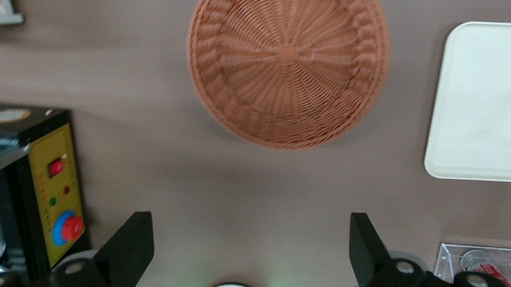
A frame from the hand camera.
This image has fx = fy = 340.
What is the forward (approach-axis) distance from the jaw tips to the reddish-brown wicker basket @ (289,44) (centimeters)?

37.8 cm or so.

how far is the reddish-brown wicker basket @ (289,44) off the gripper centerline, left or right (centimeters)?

Approximately 3.0 cm right.

